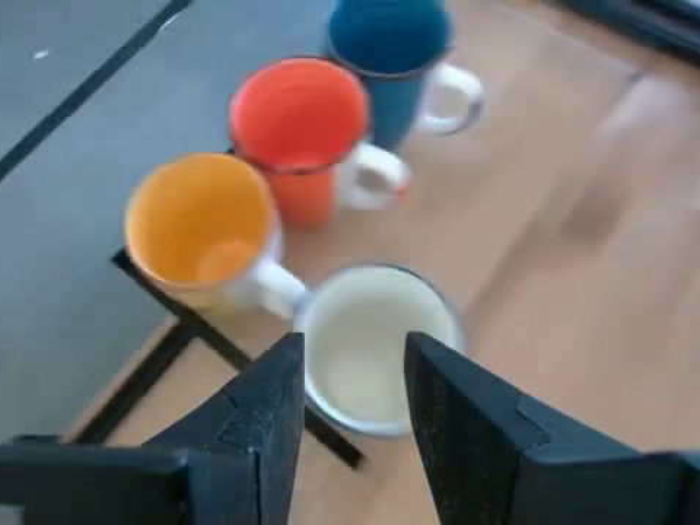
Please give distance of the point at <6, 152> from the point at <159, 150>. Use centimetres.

55.3 centimetres

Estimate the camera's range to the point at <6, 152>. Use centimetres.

154.8 centimetres

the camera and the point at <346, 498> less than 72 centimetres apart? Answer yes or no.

Yes

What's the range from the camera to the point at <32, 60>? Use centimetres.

170.6 centimetres

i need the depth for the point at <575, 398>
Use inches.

18.8 inches

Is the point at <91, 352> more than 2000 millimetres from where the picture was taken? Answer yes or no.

No

